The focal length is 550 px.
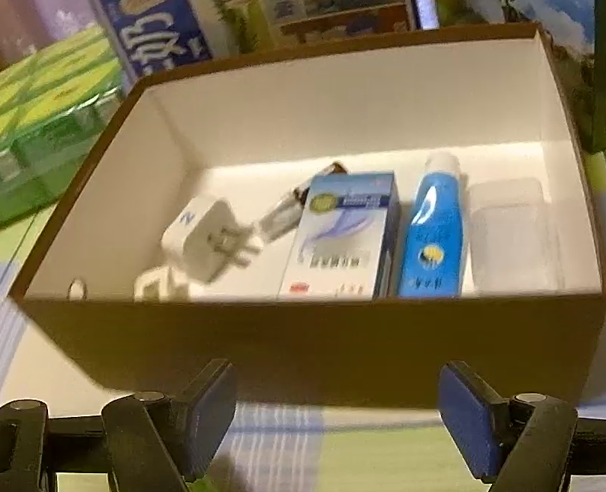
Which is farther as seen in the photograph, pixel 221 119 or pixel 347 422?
pixel 221 119

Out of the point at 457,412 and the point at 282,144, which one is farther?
the point at 282,144

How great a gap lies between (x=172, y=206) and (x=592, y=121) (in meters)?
0.378

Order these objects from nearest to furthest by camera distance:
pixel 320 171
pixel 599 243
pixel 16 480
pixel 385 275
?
pixel 16 480 → pixel 599 243 → pixel 385 275 → pixel 320 171

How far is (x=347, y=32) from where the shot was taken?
46.0cm

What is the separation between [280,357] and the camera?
0.986ft

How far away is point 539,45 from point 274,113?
22.8 centimetres

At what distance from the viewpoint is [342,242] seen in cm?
38.1

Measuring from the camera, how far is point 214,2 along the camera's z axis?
0.447 meters

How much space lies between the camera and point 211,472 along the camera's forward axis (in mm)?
340

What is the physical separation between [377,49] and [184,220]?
200 mm

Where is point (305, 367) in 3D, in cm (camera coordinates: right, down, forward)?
(0.1, 6.7, 30.6)

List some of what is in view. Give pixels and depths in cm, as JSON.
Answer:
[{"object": "white plug adapter", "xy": [197, 237], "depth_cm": 42.6}, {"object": "green shrink-wrapped pack", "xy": [32, 124], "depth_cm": 53.2}, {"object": "blue-and-white carton", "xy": [343, 237], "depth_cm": 38.4}, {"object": "blue tube", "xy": [431, 237], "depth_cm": 39.3}, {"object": "dark cap", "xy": [291, 203], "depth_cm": 45.0}, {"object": "open box", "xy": [310, 349], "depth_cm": 28.8}]

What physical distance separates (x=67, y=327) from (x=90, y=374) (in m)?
0.070

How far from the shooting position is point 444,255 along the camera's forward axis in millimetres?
385

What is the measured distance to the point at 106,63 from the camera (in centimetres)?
57.6

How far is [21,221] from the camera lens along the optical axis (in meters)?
0.591

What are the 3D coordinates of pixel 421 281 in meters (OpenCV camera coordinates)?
(0.081, 0.024, 0.377)
